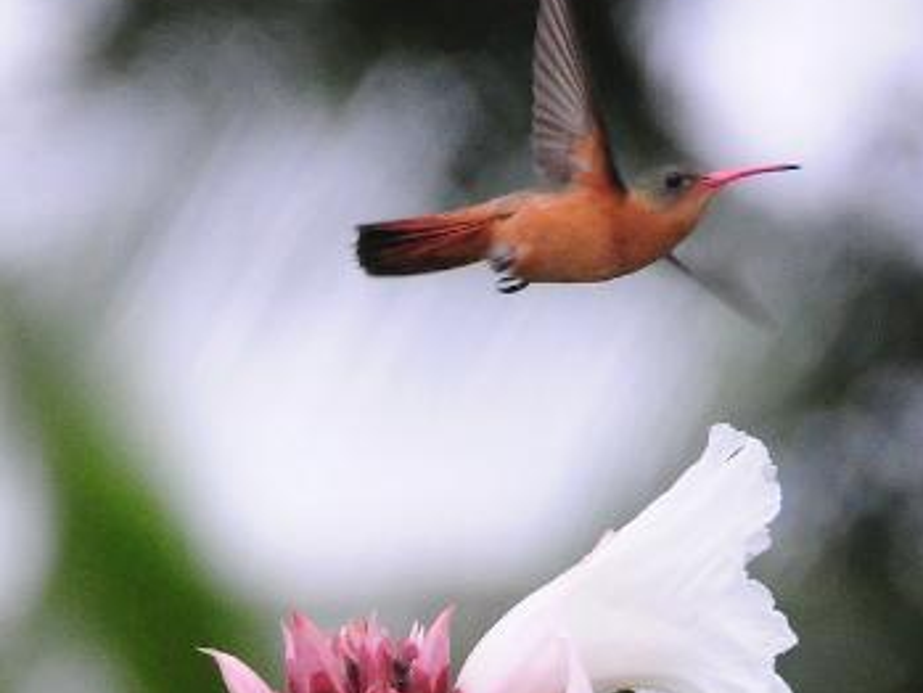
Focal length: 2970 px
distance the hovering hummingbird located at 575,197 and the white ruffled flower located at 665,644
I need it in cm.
15.8 centimetres or so.
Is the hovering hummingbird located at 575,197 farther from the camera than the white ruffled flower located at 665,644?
Yes
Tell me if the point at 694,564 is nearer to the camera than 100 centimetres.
Yes
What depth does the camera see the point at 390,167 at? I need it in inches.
37.7 inches or so.
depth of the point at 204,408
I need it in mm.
Roughly 955 millimetres.
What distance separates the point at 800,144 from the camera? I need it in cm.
Estimated at 95.7 centimetres.
